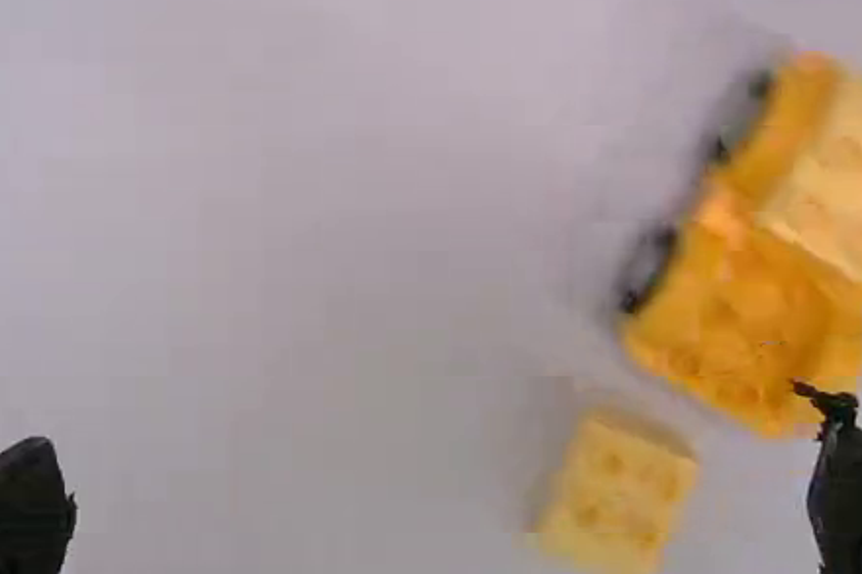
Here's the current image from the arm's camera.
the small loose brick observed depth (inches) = 8.2
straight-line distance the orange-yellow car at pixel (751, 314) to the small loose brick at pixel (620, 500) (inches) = 2.4
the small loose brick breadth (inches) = 1.3
